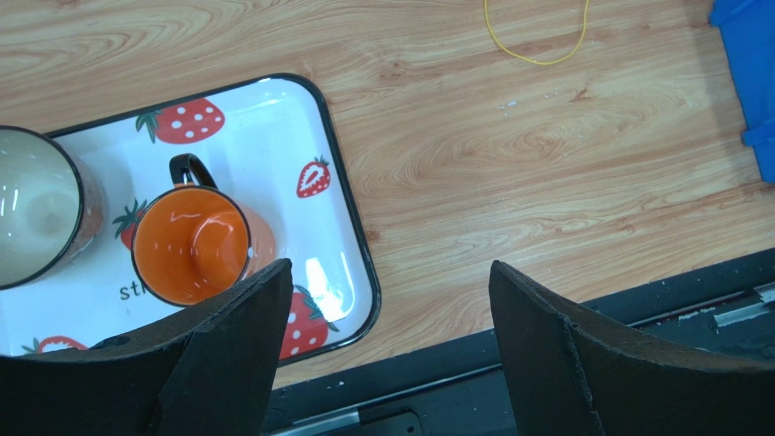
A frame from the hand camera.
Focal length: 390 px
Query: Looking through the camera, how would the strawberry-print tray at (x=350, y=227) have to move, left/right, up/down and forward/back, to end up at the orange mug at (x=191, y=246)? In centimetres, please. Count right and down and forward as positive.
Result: (-14, +2, -2)
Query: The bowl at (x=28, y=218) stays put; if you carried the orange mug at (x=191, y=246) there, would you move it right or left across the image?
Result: left
